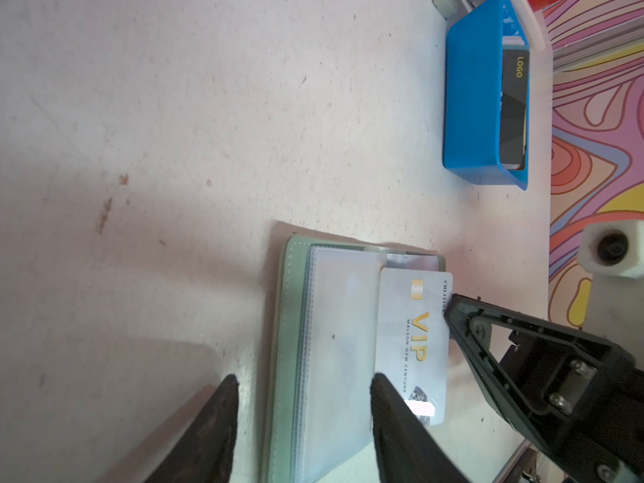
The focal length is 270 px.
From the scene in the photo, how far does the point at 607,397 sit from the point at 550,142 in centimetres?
60.1

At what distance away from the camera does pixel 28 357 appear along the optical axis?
64 mm

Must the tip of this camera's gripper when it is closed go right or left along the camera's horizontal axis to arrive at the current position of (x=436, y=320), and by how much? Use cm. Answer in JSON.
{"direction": "right", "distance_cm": 7.6}

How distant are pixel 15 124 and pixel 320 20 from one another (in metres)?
0.124

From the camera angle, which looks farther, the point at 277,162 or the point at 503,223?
the point at 503,223

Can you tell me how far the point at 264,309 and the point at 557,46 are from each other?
0.887 metres

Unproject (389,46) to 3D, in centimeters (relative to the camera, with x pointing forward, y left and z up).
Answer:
(17.0, -4.2, 11.4)

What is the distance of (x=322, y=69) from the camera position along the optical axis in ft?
0.427

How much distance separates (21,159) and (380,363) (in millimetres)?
162

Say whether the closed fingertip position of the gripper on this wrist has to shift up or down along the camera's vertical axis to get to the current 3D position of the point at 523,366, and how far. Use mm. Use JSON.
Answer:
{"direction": "down", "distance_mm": 24}

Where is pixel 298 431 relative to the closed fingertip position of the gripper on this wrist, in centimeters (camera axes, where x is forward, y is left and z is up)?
(2.0, 0.4, -2.6)

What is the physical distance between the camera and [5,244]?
61 millimetres

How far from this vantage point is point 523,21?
24.6 centimetres

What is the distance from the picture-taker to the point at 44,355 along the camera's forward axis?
6.6 cm

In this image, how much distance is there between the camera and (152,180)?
8.2cm

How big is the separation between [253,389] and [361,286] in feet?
0.221

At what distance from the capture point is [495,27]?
0.652 ft

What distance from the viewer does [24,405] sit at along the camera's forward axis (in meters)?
0.064

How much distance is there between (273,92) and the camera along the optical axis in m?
0.111

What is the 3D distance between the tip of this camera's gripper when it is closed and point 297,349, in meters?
0.021

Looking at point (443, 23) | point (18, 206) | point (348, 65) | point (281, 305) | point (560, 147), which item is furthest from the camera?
point (560, 147)

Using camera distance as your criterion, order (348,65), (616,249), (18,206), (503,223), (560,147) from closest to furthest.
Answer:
(18,206)
(348,65)
(616,249)
(503,223)
(560,147)

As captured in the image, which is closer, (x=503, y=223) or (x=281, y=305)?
(x=281, y=305)

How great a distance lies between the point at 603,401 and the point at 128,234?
0.771ft

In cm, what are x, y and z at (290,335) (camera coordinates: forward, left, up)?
(11.2, 1.3, -3.7)

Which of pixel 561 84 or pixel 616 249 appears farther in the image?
pixel 561 84

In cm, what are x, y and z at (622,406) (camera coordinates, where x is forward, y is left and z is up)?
(15.0, -15.5, -8.0)
